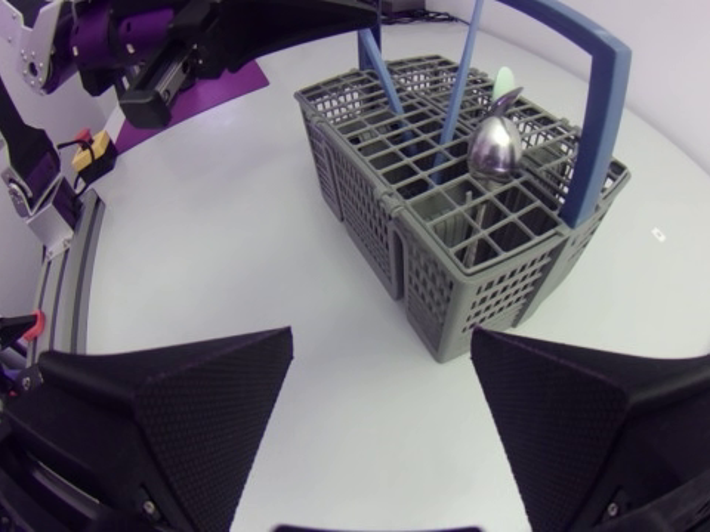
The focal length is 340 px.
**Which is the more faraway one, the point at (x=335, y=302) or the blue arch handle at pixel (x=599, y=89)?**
point at (x=335, y=302)

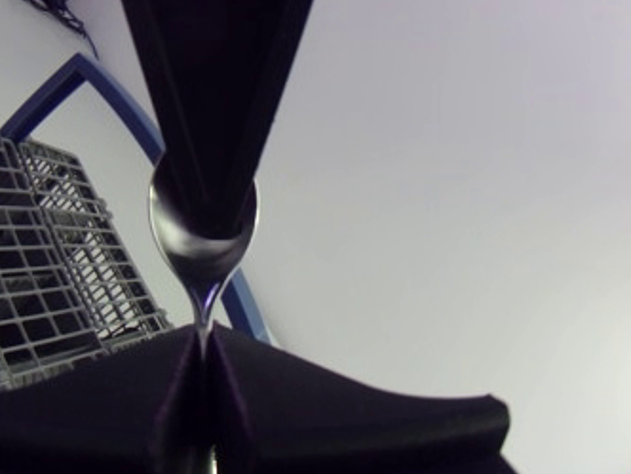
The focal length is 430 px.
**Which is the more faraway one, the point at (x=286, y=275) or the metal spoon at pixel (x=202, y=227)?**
point at (x=286, y=275)

